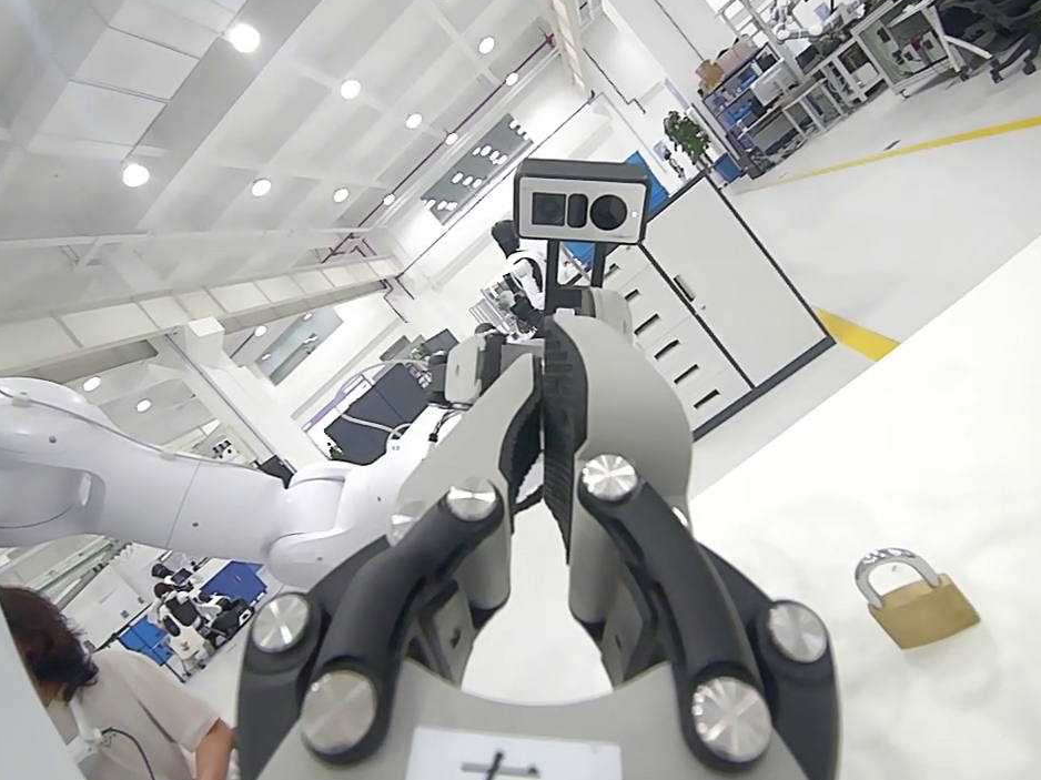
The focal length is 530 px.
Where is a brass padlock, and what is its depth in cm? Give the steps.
Pixel: (932, 609)
Edges: (876, 550), (944, 638)
Apparent size = √((944 − 876)² + (638 − 550)²) = 111 px
Physical size ≈ 5.8 cm
Distance = focal length × physical size ÷ apparent size = 530 × 5.8 ÷ 111 = 27.7 cm
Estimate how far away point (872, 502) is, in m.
0.38
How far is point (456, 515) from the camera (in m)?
0.09
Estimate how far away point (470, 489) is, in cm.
8.8
